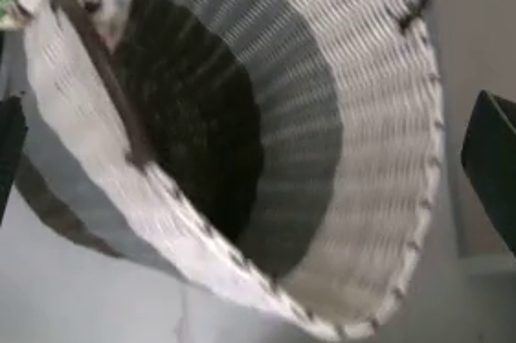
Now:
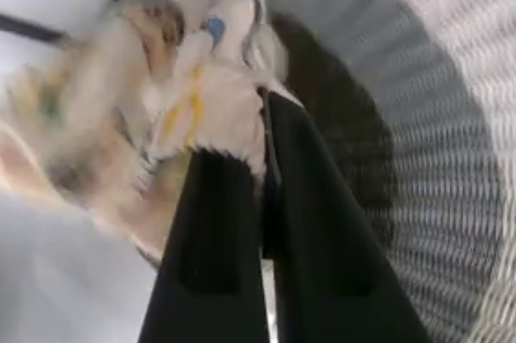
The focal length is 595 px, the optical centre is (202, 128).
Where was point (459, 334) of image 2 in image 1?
[322, 213]
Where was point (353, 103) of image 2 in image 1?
[212, 54]
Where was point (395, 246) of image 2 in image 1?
[267, 169]
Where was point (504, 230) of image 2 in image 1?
[342, 118]
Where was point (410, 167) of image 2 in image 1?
[267, 96]
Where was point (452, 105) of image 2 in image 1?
[284, 28]
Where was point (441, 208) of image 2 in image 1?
[295, 121]
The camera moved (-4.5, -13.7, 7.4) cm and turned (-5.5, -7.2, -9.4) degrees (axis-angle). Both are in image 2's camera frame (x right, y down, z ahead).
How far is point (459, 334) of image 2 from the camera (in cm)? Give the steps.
Match in image 1: (322, 213)
Lens distortion: small
Corrected for the turn = (322, 213) rotated by (5.5, 7.2, 9.4) degrees = (389, 182)
Disparity in y = 182 - 334 = -152 px
Pixels from centre = 182 - 128 = 54 px
Depth = (focal length * move down - pixels from centre * move ahead) / disparity = (595 * (-13.7) - 54 * 7.4) / (-152) = (-8151.5 - 399.6) / (-152) = -8551.1 / (-152) = 56.3 cm
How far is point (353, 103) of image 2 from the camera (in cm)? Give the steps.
Match in image 1: (212, 54)
Lens distortion: small
Corrected for the turn = (212, 54) rotated by (5.5, 7.2, 9.4) degrees = (305, 3)
Disparity in y = 3 - 103 = -100 px
Pixels from centre = 3 - 128 = -125 px
Depth = (focal length * move down - pixels from centre * move ahead) / disparity = (595 * (-13.7) - (-125) * 7.4) / (-100) = (-8151.5 - (-925)) / (-100) = -7226.5 / (-100) = 72.3 cm
